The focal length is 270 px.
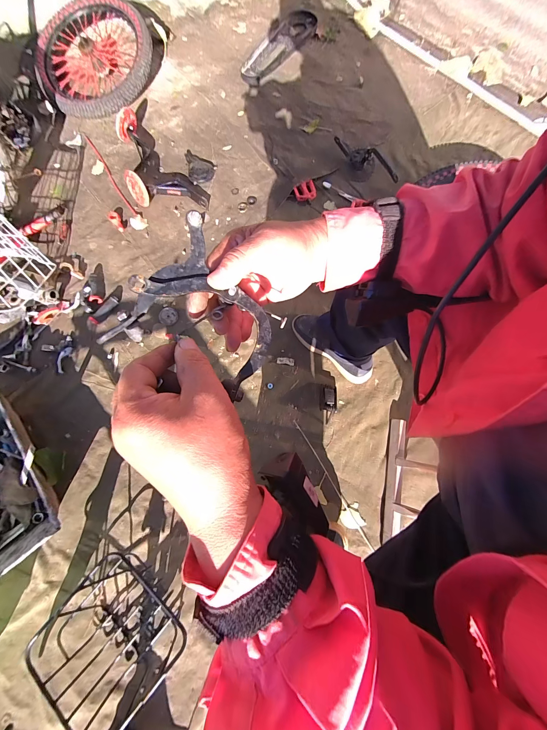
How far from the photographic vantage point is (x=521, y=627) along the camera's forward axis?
0.475 ft

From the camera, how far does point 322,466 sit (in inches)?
29.09

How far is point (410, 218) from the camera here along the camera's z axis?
0.256 meters

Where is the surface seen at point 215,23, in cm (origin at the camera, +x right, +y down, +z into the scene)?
(-27.3, -161.4, 129.9)

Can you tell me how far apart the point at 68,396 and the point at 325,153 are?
1210 millimetres

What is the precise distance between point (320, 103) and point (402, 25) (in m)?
0.496

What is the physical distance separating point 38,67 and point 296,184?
1.176m

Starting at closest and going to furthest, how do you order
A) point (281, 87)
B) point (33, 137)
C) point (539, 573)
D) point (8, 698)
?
point (539, 573) < point (8, 698) < point (33, 137) < point (281, 87)

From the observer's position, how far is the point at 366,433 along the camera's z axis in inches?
29.62

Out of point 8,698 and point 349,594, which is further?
point 8,698

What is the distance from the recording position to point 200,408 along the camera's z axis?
6.80 inches

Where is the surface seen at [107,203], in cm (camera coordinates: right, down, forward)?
(-61.7, -59.9, 101.7)

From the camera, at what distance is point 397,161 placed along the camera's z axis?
3.365 ft

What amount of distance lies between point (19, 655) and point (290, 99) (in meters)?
1.957

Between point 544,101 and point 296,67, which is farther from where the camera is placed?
point 296,67

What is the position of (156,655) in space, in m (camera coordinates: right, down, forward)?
(-0.266, 0.658, 0.622)

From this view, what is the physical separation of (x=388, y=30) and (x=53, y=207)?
5.129 feet

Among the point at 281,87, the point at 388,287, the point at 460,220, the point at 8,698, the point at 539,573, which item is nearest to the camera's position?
the point at 539,573

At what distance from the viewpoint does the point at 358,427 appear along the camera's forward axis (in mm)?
758

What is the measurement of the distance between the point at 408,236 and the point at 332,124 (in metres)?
1.207

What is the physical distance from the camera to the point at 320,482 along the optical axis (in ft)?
2.388

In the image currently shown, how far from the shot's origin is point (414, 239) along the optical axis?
0.838ft
